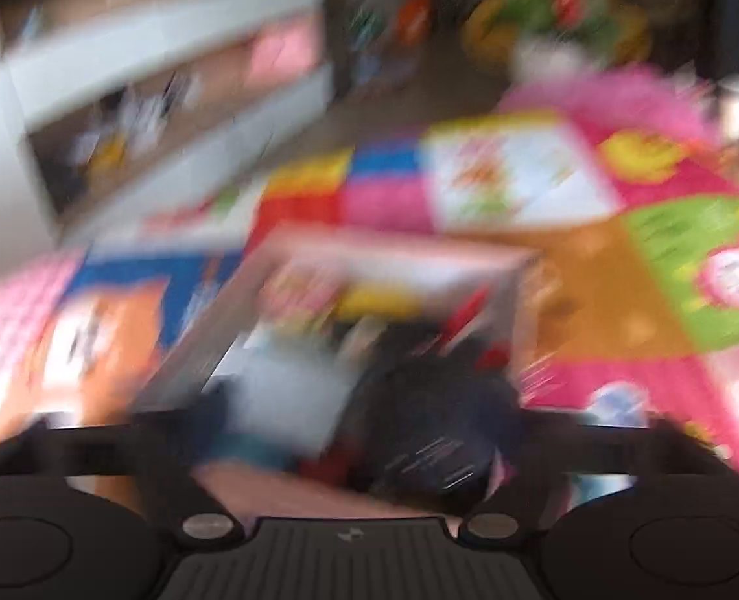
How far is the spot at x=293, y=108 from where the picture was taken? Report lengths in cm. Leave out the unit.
204
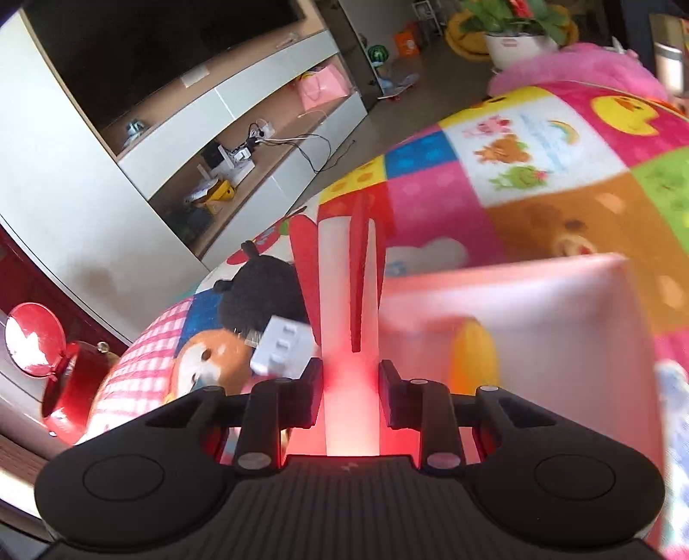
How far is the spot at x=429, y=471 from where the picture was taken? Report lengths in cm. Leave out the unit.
5
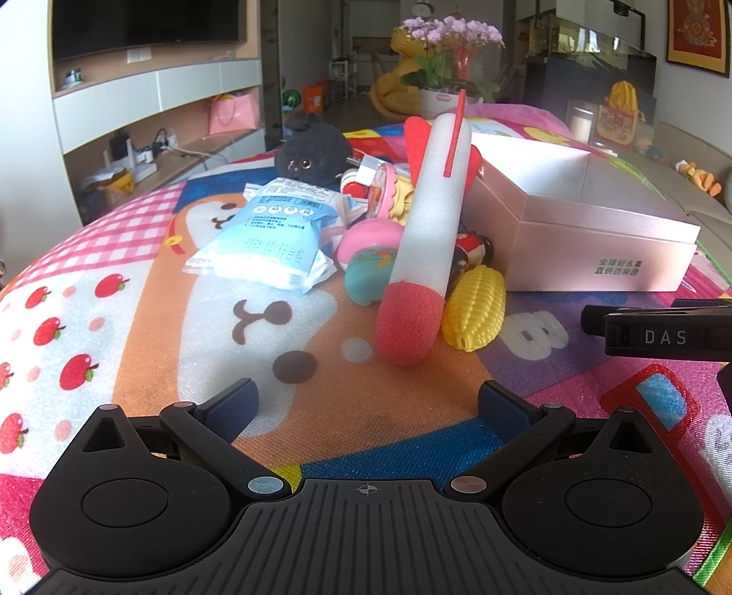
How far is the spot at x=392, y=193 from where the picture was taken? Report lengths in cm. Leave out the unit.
24
